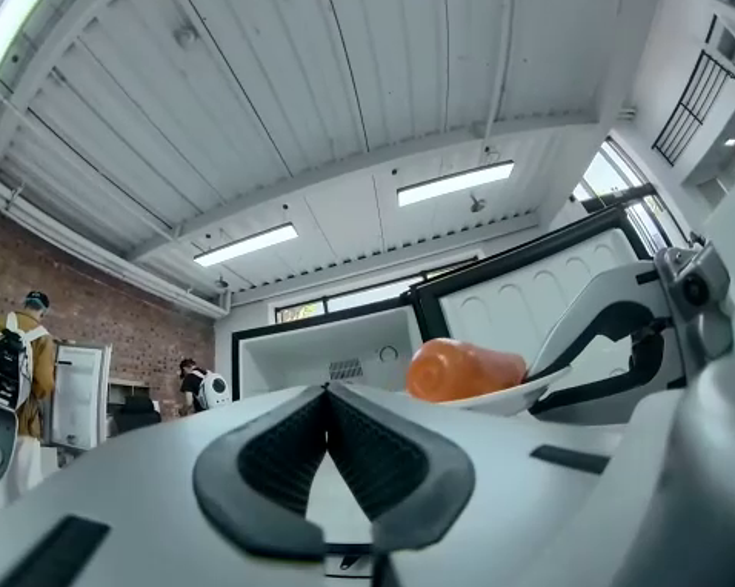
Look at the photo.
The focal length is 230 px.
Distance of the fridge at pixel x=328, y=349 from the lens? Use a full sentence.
From the lens, the fridge at pixel x=328, y=349 is about 0.57 meters away.
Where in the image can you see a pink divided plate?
There isn't a pink divided plate in this view.
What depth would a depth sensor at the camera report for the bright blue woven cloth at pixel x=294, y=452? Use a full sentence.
I don't see any bright blue woven cloth in this image.
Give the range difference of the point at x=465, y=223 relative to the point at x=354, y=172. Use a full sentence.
How much farther the point at x=465, y=223 is than the point at x=354, y=172 from the camera: 1.57 meters.
